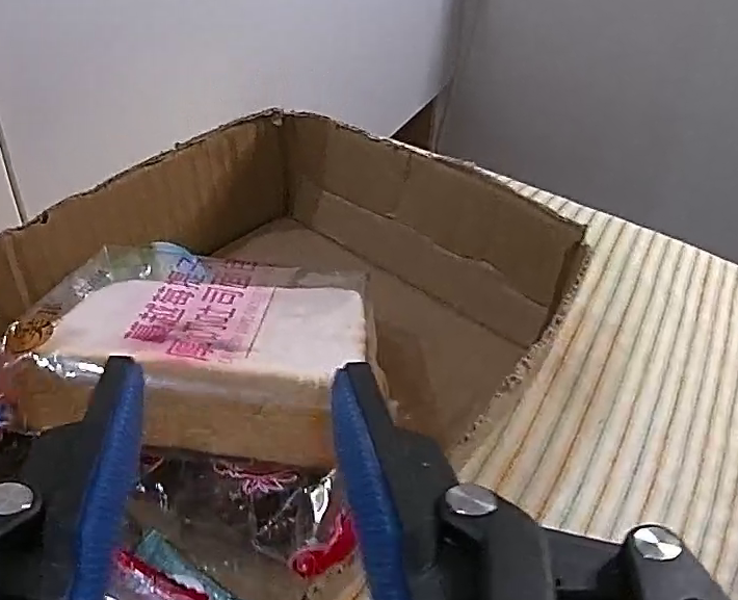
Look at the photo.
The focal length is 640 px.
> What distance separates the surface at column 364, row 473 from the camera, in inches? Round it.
Approx. 4 inches
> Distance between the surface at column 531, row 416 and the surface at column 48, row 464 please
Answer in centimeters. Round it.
Approx. 19 centimeters
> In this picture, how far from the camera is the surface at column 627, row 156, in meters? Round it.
Approx. 0.71 meters
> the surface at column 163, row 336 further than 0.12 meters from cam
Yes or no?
Yes
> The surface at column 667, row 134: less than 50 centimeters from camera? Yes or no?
No
